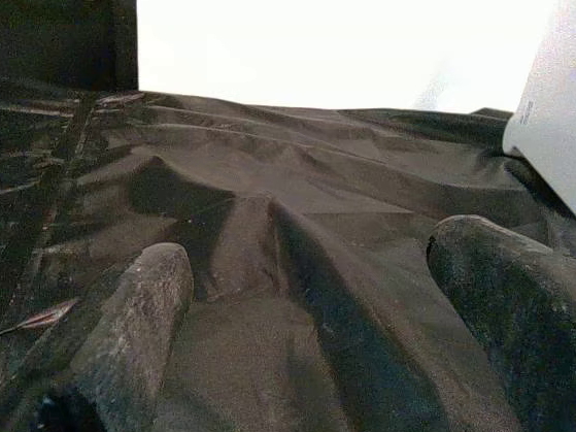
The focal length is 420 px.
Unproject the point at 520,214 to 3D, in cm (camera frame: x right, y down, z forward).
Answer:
(20.6, -0.1, 37.5)

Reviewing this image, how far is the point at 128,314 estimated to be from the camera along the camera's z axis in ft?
0.223

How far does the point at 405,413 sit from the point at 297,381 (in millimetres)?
47

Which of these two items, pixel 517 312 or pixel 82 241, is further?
pixel 82 241

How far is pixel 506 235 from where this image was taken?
0.277ft

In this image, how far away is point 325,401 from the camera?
18.3cm

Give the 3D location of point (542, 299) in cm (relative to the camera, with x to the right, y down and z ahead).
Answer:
(4.1, 1.3, 6.9)

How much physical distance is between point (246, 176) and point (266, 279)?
0.130 metres

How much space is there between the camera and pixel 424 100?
66.4 cm

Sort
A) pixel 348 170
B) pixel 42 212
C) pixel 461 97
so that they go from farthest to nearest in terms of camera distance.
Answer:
pixel 461 97
pixel 348 170
pixel 42 212

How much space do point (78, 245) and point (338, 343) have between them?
16.4 centimetres

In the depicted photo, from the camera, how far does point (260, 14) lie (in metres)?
0.559

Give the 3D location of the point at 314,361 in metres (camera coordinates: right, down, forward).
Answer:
(0.013, 0.068, 0.199)

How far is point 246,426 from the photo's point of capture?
169mm

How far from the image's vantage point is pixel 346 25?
586 millimetres

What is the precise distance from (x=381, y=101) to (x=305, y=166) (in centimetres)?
32.1

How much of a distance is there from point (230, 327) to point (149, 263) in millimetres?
136

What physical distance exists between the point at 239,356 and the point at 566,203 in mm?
335

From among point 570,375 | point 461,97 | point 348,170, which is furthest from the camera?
point 461,97

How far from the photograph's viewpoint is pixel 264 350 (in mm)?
201

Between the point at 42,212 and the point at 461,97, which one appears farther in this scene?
the point at 461,97

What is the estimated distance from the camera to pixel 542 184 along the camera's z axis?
0.419 meters
